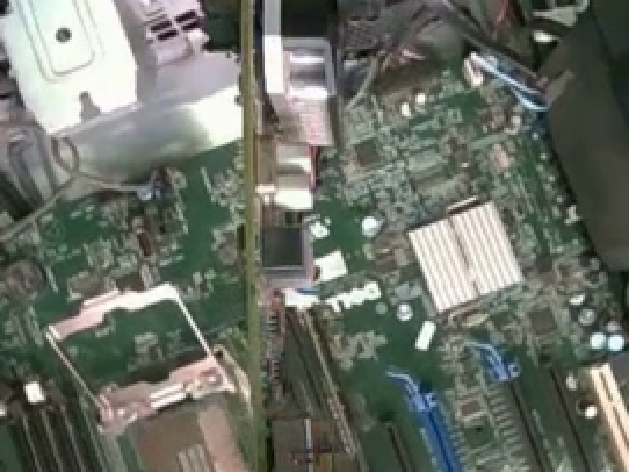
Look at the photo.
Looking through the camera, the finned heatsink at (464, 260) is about 40.0 cm away.
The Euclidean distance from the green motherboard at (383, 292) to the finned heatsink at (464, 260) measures 4.2 cm.
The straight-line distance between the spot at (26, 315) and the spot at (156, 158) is 10.2 cm.
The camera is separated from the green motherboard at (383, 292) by 40.8 cm.
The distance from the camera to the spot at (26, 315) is 41.9 cm.
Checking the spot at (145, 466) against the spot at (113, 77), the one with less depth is the spot at (113, 77).
